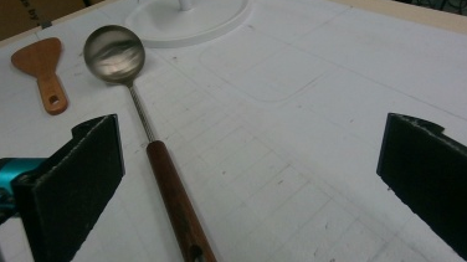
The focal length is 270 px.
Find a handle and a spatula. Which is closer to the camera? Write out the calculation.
Handle: pixel (194, 246), depth ≈ 16.1 cm
Spatula: pixel (35, 60), depth ≈ 40.3 cm
Comparison: 16.1 < 40.3
Answer: handle
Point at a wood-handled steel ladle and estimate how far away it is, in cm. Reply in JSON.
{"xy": [113, 49], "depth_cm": 32.2}
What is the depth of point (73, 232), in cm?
6.7
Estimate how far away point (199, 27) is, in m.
0.386
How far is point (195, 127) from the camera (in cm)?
25.8
